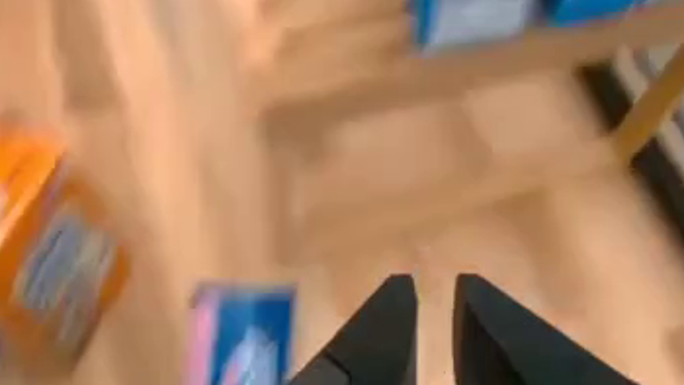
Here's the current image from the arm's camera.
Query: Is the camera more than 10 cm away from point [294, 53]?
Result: Yep
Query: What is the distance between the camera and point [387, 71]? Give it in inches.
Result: Approx. 9.7 in
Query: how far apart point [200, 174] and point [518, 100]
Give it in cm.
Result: Approx. 22.9 cm
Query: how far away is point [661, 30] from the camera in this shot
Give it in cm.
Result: Approx. 28.0 cm
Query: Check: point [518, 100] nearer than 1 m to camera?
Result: Yep
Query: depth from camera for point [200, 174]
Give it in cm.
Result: Approx. 41.2 cm
